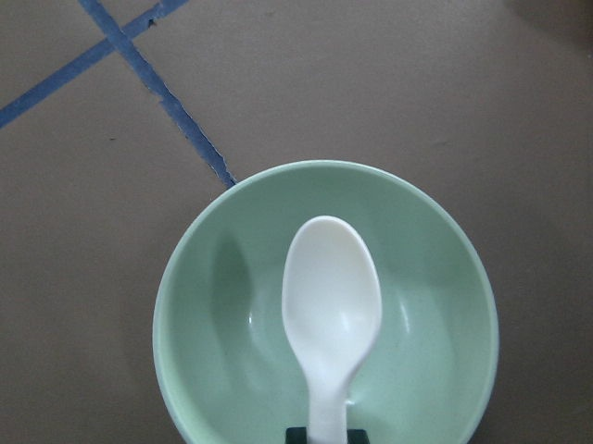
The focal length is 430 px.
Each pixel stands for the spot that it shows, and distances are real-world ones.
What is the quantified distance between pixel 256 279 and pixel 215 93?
10.9 centimetres

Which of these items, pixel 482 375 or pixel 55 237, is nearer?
pixel 482 375

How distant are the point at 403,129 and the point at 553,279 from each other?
0.374 ft

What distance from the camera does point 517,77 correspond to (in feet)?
0.82

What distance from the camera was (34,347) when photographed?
0.22 m

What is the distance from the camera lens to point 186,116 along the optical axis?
9.54 inches

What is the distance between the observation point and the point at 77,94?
24.3cm

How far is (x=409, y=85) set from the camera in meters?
0.25

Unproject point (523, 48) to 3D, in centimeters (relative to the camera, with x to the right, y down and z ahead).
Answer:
(13.4, -10.4, 25.3)

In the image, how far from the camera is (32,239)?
0.23 metres

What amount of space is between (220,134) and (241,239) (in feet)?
0.24

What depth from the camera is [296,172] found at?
0.599ft

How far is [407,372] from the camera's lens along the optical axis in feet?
0.67

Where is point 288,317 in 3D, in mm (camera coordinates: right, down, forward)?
(-3, 34, 157)

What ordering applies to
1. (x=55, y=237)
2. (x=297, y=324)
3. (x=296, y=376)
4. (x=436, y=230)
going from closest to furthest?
(x=297, y=324) → (x=436, y=230) → (x=296, y=376) → (x=55, y=237)

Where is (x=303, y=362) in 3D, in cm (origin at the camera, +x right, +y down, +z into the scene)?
(0.2, 4.8, 15.0)

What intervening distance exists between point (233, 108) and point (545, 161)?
17.7cm

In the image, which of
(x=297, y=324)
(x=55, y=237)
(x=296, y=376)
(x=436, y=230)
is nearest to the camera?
(x=297, y=324)

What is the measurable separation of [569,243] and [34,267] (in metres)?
0.28

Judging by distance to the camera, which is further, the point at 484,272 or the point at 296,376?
the point at 296,376

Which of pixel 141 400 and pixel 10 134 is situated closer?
pixel 141 400

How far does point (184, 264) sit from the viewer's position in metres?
0.17

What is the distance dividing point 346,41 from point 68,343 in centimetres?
22.5
